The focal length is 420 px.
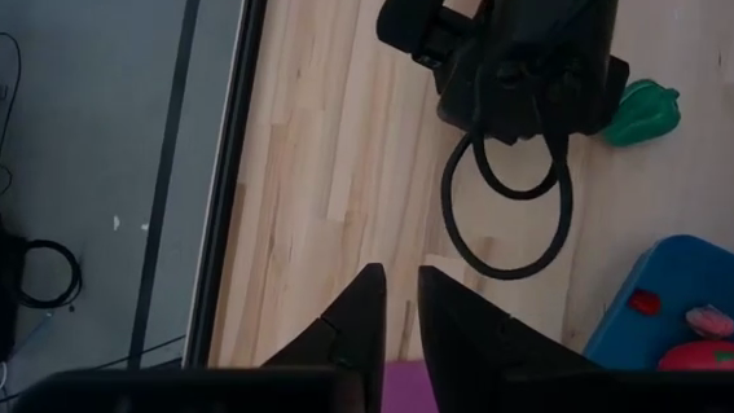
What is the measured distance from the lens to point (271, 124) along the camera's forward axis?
1.696 ft

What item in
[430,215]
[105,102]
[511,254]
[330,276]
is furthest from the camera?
[105,102]

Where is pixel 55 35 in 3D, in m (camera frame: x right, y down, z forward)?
(-1.573, -0.861, 2.090)

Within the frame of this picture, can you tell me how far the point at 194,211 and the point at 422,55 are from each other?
1494 mm

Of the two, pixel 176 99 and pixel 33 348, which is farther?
pixel 33 348

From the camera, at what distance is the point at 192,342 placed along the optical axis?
51.0 cm

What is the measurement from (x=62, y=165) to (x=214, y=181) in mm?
1914

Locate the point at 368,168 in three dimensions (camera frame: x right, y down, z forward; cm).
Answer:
(0.1, -4.1, 46.4)

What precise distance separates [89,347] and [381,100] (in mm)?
1926

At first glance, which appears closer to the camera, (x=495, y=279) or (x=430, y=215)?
(x=495, y=279)

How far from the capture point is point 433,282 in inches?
3.69

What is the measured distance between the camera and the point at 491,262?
0.41m

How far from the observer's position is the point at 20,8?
2218 mm

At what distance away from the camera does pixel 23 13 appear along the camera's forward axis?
2.20 metres

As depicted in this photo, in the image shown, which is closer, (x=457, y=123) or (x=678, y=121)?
(x=457, y=123)

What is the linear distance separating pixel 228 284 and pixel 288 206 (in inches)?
4.95

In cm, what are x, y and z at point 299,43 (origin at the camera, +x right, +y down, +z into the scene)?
(-8.3, -20.0, 51.6)

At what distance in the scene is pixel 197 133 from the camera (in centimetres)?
167.8

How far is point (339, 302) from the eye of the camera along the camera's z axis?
8.2 centimetres

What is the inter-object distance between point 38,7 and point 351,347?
2908 millimetres

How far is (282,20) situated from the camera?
529mm

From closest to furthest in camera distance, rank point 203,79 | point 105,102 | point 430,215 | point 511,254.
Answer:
point 511,254
point 430,215
point 203,79
point 105,102

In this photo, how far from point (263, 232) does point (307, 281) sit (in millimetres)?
84
